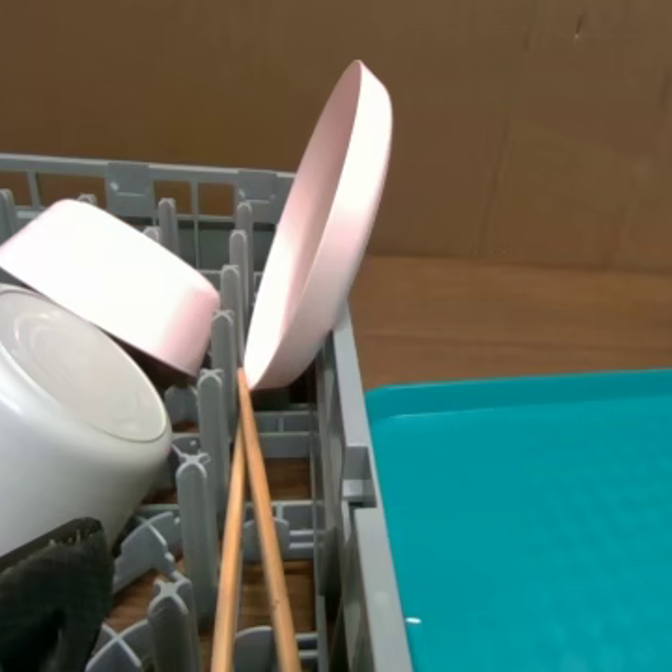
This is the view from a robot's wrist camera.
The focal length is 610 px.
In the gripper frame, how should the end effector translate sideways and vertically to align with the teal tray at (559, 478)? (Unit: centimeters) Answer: right: 9.1 centimeters, down: 16.0 centimeters
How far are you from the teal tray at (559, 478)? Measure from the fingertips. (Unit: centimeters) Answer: 28.3 centimeters
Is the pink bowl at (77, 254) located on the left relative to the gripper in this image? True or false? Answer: true
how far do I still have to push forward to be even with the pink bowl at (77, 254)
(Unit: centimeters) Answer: 19.5 centimeters
